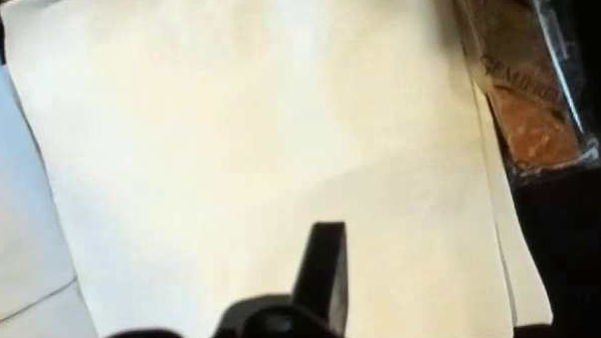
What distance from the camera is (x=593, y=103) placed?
26.8 cm

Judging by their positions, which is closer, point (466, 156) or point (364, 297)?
point (466, 156)

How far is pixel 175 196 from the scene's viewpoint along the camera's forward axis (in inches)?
11.75

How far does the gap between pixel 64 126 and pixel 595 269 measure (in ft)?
0.711

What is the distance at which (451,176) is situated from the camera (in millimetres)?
281

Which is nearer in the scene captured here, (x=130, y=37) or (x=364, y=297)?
(x=130, y=37)

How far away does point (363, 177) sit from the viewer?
0.941ft

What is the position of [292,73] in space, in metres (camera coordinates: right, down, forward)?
(-0.002, -0.035, 0.277)

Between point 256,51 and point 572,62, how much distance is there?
116 mm

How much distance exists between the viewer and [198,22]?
0.275m

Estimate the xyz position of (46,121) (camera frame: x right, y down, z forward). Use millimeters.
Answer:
(-93, -18, 292)

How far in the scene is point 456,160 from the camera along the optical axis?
279mm

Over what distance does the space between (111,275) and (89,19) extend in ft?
0.329

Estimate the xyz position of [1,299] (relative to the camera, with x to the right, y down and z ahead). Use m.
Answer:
(-0.110, 0.049, 0.297)

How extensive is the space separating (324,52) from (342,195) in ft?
0.186

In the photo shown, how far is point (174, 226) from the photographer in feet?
0.993

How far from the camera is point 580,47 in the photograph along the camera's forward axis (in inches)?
10.29

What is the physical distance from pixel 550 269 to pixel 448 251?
45mm

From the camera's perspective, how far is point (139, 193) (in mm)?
299

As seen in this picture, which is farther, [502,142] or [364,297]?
[364,297]
